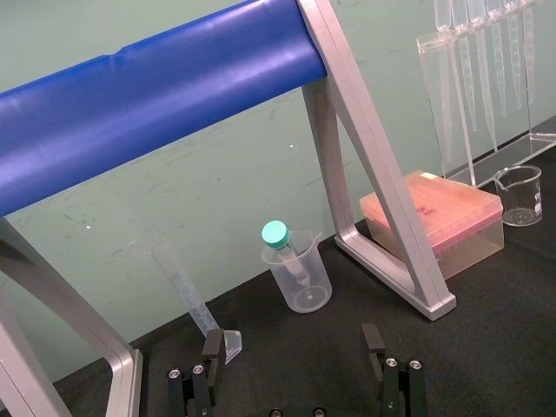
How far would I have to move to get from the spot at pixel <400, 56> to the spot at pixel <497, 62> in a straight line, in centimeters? ~40.4 centimeters
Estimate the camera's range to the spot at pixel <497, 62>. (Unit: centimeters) ~31.4 centimeters
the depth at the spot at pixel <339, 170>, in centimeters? ~36.7 centimeters
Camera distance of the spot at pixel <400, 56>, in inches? ~26.7 inches
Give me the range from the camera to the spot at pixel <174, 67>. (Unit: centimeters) ~22.7 centimeters
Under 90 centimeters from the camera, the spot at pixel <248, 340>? yep
